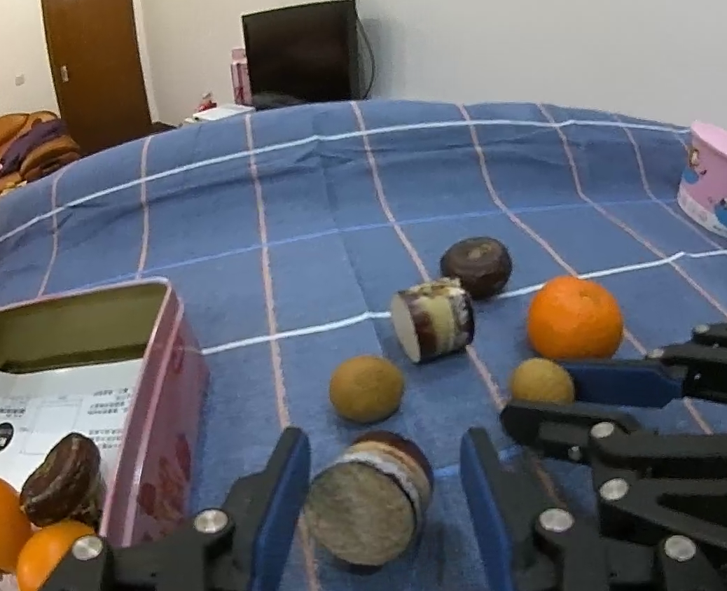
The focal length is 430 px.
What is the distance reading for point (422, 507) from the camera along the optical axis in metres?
0.110

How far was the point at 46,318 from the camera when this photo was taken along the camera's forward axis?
6.80 inches

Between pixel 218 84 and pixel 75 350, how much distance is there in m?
2.879

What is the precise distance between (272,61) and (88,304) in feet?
6.159

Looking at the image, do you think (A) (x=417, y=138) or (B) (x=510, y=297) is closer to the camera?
(B) (x=510, y=297)

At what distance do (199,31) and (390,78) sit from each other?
1889 mm

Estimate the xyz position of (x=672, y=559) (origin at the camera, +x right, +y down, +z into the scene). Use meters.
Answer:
(0.057, 0.048, 0.052)

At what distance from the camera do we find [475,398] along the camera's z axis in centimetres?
17.2

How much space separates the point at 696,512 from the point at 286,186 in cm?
30.5

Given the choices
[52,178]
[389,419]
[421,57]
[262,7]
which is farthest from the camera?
[262,7]

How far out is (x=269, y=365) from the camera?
0.631 feet

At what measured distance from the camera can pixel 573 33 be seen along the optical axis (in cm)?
87.8

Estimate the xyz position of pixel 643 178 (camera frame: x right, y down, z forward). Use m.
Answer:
(0.274, -0.123, 0.347)

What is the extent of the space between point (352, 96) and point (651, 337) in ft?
4.916

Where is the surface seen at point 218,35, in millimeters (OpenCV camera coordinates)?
(-934, -1678, 2262)

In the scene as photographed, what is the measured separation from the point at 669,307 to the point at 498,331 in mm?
118

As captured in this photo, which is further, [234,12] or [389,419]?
[234,12]

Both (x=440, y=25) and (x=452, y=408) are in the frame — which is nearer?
(x=452, y=408)

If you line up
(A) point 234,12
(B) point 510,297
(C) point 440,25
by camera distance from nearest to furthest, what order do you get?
(B) point 510,297
(C) point 440,25
(A) point 234,12

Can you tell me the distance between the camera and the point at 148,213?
29.6cm

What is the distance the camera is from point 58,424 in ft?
0.532

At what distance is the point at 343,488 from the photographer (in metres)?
0.108

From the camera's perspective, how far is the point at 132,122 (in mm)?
3577
